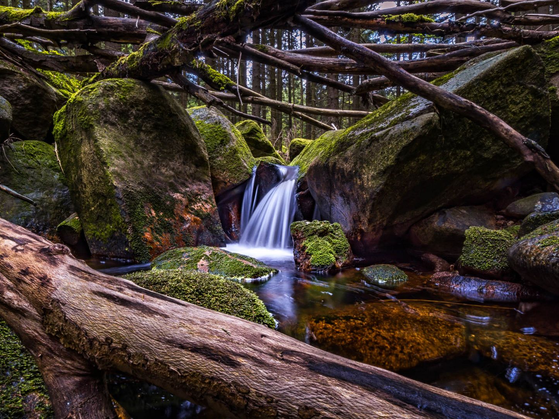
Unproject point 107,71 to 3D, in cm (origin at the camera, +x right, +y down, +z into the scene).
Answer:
(-326, -261, 549)

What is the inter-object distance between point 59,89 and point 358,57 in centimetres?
757

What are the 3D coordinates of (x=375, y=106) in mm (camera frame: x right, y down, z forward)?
(2176, -2367, 7075)

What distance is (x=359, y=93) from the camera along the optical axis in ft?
20.0

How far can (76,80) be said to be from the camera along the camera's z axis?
887cm

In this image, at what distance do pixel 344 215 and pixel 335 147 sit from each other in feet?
4.37

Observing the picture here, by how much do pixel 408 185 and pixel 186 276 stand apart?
3.90 m

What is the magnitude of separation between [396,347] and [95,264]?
4451mm

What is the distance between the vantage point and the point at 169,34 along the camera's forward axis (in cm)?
409

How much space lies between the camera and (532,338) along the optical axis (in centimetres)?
293

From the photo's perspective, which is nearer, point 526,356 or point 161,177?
point 526,356

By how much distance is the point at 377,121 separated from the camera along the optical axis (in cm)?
568

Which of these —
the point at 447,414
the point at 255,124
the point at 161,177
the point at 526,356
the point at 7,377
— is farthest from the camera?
the point at 255,124

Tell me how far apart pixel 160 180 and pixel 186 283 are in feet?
11.2

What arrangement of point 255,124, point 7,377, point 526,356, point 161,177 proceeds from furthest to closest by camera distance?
point 255,124 > point 161,177 > point 526,356 > point 7,377

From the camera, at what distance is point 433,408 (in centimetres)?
103

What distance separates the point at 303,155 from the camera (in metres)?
9.79

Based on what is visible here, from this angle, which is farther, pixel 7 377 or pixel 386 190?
pixel 386 190

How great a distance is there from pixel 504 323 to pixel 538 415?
142 centimetres

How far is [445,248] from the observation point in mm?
5376

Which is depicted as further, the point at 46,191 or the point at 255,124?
the point at 255,124

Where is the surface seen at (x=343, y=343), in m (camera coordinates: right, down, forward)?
(0.57, 1.22, 2.78)

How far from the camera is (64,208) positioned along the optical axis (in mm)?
5834
